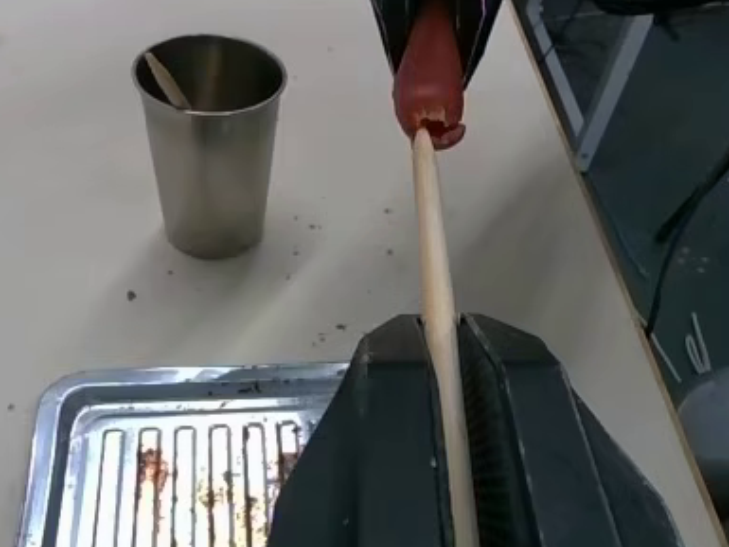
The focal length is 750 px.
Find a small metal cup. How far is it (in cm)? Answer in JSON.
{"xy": [213, 150], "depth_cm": 28.7}
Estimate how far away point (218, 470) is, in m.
0.248
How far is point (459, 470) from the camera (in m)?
0.078
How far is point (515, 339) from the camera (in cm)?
8.3
